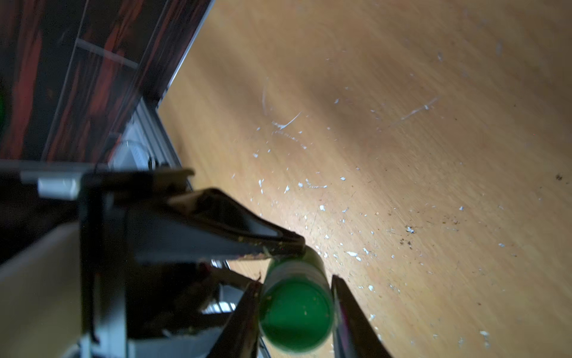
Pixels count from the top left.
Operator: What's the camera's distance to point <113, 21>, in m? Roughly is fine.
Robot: roughly 0.43m
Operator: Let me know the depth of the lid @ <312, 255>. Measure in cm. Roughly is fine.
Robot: roughly 10cm
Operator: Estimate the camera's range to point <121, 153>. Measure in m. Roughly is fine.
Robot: roughly 0.63m
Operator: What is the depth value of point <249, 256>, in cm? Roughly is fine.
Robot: roughly 9cm
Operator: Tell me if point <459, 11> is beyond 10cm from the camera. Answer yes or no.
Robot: yes
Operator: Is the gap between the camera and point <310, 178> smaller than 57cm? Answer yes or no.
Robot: yes
